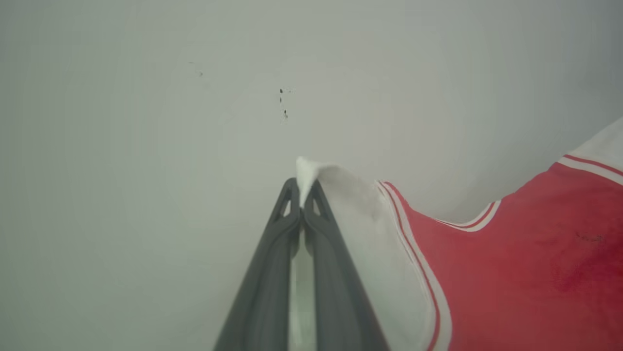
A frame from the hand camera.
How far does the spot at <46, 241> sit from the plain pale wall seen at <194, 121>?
222 millimetres
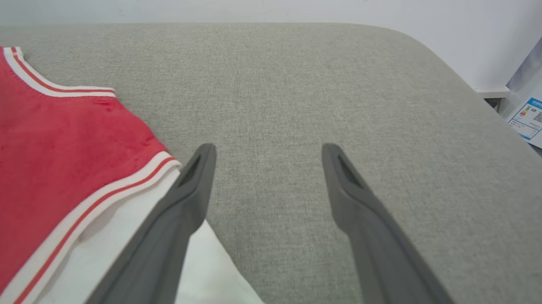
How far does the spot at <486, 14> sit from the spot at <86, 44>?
784 millimetres
